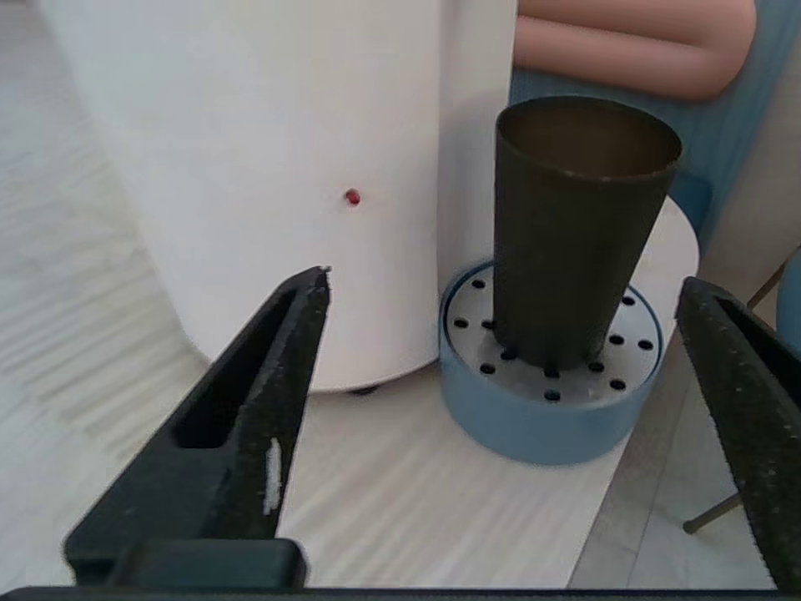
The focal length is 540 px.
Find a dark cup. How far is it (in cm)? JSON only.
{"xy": [588, 151], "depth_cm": 25.5}
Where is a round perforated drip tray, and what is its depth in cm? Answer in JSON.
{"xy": [596, 385], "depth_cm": 26.8}
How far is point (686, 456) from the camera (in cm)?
116.6
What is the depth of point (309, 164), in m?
0.215
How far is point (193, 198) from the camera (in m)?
0.228
